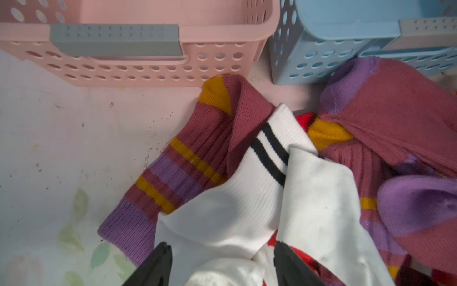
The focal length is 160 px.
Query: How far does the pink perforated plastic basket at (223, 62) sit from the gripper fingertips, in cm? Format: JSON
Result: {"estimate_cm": 12.8}
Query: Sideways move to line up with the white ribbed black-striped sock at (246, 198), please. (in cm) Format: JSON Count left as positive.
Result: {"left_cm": -2.1}
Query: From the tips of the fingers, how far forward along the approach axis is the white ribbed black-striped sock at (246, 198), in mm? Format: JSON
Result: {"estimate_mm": 51}
